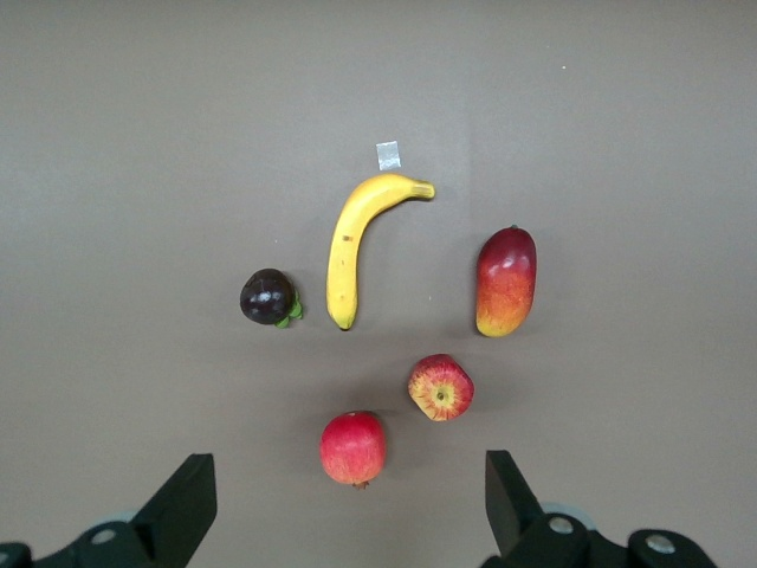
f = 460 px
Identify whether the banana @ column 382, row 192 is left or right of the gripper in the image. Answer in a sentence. The answer is right.
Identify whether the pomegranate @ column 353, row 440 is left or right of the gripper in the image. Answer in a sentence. The answer is left.
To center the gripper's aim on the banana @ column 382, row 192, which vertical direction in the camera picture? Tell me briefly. Should be up.
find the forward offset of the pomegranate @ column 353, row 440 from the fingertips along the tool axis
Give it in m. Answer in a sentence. That'd be 0.325 metres.
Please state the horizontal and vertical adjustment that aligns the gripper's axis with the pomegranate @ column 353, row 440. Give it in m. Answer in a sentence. It's 0.022 metres left and 0.132 metres down.
